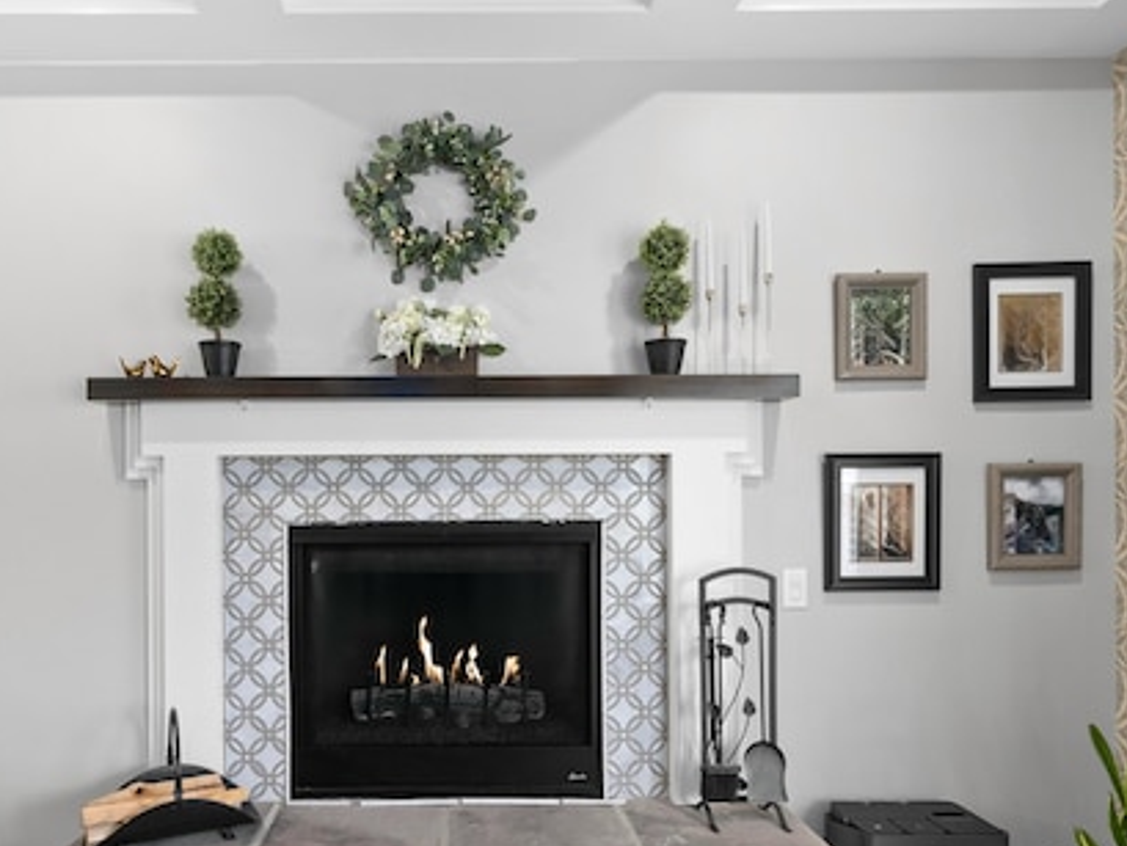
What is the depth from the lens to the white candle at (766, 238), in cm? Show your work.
Opposite edges: (765, 202), (767, 286)
Physical span parallel to the image plane ≈ 24.5 cm
Apparent span = sqrt((767 - 765)^2 + (286 - 202)^2) = 84 px
Focal length ≈ 1000 px
Depth = focal length * physical span / apparent span = 1000 * 24.5 / 84 = 291.7 cm
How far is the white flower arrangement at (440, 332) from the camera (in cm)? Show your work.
Opposite edges: (376, 345), (505, 345)
Physical span parallel to the image plane ≈ 36.4 cm
Apparent span = 505 - 376 = 129 px
Depth = focal length * physical span / apparent span = 1000 * 36.4 / 129 = 282.2 cm
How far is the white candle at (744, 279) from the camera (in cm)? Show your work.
Opposite edges: (746, 230), (745, 318)
Physical span parallel to the image plane ≈ 25.9 cm
Apparent span = sqrt((746 - 745)^2 + (318 - 230)^2) = 88 px
Depth = focal length * physical span / apparent span = 1000 * 25.9 / 88 = 294.3 cm
